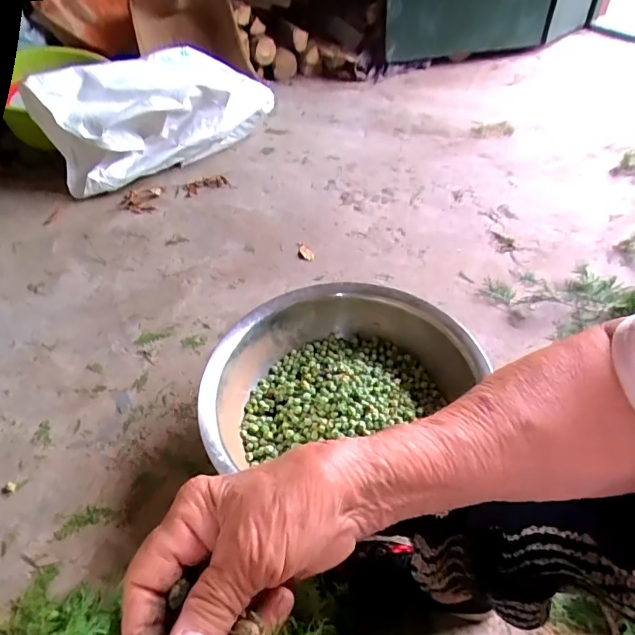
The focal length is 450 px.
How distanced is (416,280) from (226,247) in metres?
0.498

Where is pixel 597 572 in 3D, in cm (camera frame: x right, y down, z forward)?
(20.0, 18.2, 32.6)

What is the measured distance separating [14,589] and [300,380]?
1.736 ft

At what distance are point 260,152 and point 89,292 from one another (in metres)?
0.761

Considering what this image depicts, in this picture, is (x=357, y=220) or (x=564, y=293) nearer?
(x=564, y=293)

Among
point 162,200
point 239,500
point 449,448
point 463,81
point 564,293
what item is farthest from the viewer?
point 463,81

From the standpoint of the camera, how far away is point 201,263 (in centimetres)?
116.0

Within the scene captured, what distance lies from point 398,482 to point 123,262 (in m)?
1.097

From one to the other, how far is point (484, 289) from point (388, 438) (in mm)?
886

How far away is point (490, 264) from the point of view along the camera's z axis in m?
1.094

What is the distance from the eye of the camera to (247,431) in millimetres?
777

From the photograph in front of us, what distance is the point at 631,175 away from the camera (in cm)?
135.3

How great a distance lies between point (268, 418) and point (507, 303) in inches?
22.88

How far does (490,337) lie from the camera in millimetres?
939

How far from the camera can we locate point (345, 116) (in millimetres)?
1694

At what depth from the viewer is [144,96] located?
4.251 feet

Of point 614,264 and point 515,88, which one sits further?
point 515,88

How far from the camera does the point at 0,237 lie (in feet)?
4.087

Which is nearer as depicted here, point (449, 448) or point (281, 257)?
point (449, 448)

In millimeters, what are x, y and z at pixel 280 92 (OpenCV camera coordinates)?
(-154, -921, 1866)

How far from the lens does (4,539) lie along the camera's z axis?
70.6 cm

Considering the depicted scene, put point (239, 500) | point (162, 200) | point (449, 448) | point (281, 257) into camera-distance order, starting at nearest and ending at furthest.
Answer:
point (239, 500)
point (449, 448)
point (281, 257)
point (162, 200)

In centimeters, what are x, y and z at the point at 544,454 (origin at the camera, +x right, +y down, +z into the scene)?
(12.2, 7.3, 24.5)
